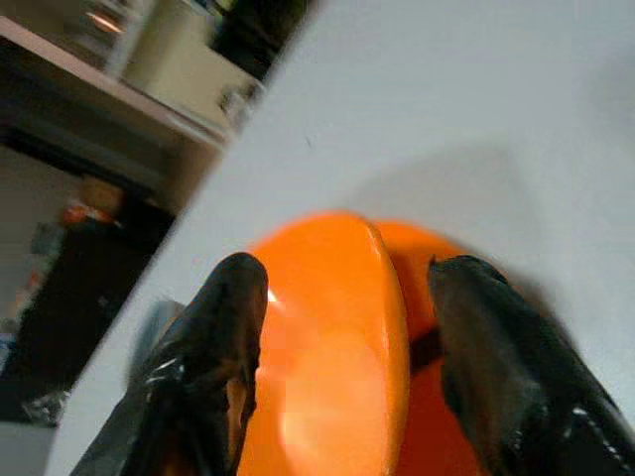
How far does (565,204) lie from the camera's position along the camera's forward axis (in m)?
0.170

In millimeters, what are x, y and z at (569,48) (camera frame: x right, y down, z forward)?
(125, -92, 199)

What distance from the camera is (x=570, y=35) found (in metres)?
0.202

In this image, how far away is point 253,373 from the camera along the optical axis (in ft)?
0.258

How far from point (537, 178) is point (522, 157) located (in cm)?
1.7

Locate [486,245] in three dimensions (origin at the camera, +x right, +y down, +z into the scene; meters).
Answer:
(0.082, 0.006, 0.194)

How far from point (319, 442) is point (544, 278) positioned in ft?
0.482

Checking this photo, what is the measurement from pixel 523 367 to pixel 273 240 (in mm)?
198

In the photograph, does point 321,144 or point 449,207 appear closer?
point 449,207

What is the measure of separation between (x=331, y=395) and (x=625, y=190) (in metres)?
0.173

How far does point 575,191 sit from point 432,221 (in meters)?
0.074

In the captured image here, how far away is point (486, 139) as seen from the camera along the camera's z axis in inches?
8.68

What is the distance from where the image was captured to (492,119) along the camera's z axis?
223 mm

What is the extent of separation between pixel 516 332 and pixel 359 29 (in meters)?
0.431

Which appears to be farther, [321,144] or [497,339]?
[321,144]

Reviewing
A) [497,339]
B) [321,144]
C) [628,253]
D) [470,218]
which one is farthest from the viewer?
[321,144]

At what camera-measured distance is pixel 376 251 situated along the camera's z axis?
18.6 centimetres

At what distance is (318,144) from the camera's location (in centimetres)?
39.7

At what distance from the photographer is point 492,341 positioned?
6.9cm

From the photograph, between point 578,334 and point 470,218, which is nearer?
point 578,334

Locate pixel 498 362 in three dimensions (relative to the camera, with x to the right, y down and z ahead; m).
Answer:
(0.030, 0.021, 0.066)

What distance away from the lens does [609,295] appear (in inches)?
5.66

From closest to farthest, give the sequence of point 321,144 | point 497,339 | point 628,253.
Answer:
point 497,339 → point 628,253 → point 321,144
